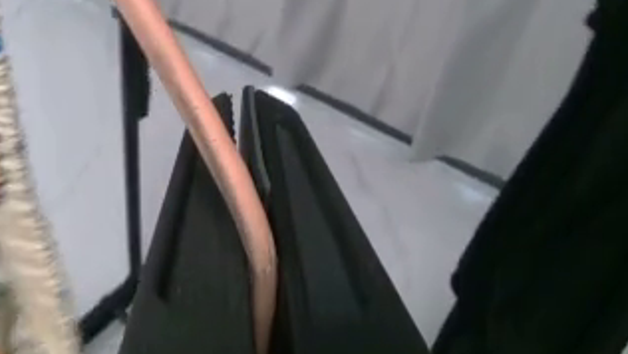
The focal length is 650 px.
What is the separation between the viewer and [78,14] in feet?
5.961

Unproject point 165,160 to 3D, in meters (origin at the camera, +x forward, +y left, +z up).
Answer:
(1.506, 0.353, 0.040)

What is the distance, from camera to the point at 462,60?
4.878ft

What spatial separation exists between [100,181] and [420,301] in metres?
0.733

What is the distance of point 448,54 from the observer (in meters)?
1.478

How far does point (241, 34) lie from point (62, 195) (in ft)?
2.259

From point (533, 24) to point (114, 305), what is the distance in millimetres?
1019

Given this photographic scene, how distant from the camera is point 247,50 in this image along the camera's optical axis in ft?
5.811

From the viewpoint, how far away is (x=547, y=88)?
1.484 meters

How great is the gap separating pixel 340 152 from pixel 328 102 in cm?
16.7

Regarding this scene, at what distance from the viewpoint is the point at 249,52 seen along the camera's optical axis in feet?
5.816

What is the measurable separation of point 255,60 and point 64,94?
0.527 metres

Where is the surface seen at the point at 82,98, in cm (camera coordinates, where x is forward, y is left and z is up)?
(158.8, 59.8, 20.2)

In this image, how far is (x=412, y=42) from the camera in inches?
61.48

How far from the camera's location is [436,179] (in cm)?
162.9

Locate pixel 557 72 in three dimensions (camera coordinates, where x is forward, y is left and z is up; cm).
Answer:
(145.2, -49.8, 22.2)

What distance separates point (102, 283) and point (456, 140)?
88.7 centimetres

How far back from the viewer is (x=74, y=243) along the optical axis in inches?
50.94
